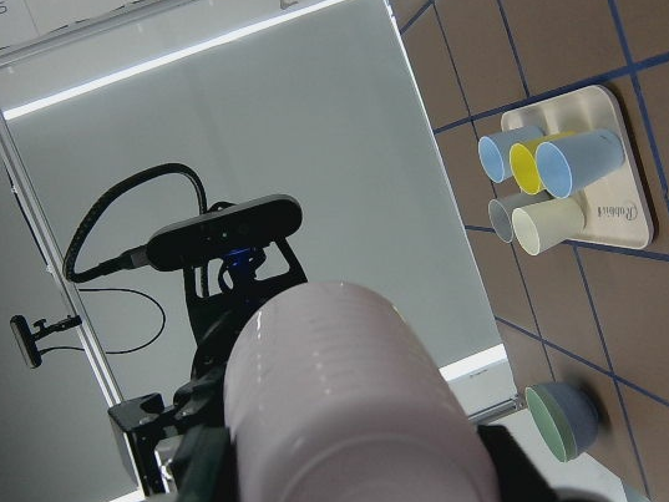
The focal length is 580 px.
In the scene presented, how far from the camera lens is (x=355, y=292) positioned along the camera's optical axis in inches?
7.25

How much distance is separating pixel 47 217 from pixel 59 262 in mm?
108

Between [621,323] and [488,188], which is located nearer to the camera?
[621,323]

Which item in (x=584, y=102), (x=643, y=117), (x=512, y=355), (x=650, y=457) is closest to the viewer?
(x=643, y=117)

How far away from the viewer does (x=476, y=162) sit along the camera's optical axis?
3.936ft

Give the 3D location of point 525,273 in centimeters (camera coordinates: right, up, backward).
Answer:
(38.0, -4.5, -117.3)

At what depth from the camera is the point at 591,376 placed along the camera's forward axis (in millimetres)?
1068

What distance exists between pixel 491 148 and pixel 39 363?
1.023 meters

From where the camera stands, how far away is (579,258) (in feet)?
3.113

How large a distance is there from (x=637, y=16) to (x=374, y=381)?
66.1cm

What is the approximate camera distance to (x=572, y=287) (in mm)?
1006

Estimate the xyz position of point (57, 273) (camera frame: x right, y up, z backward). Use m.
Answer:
(-0.612, -0.050, -1.261)

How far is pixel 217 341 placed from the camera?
296 millimetres

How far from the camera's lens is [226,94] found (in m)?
2.340

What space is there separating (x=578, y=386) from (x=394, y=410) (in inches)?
44.63

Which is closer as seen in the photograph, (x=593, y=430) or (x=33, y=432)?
(x=593, y=430)

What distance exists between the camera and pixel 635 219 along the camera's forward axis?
0.771 meters

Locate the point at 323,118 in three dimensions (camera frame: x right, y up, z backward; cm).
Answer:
(-4.7, 54.8, -239.8)

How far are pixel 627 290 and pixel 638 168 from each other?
0.680ft

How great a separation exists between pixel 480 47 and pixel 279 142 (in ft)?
4.838

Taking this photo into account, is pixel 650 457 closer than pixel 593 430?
Yes

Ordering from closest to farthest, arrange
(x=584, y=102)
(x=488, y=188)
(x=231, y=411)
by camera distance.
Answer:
(x=231, y=411), (x=584, y=102), (x=488, y=188)

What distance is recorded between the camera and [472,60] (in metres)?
1.041
